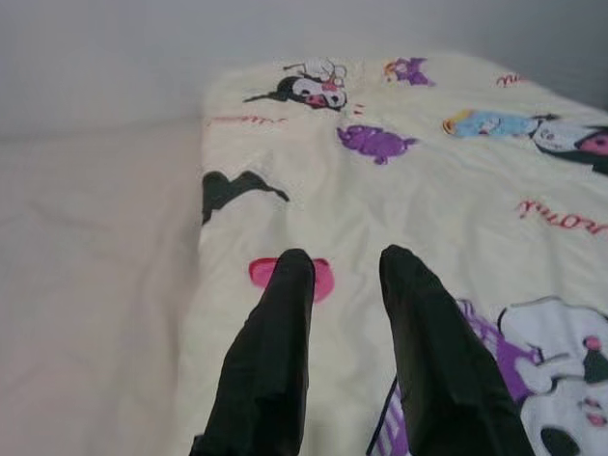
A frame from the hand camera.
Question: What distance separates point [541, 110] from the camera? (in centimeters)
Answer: Around 61.9 centimeters.

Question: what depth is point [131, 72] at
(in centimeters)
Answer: 82.6 centimeters from the camera.

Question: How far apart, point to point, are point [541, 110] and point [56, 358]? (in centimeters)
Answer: roughly 72.2 centimeters

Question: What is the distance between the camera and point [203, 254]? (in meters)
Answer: It's roughly 0.368 meters from the lens.

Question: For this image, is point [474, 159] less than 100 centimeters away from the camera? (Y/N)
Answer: Y.

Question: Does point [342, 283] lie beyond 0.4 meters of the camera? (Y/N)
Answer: N.

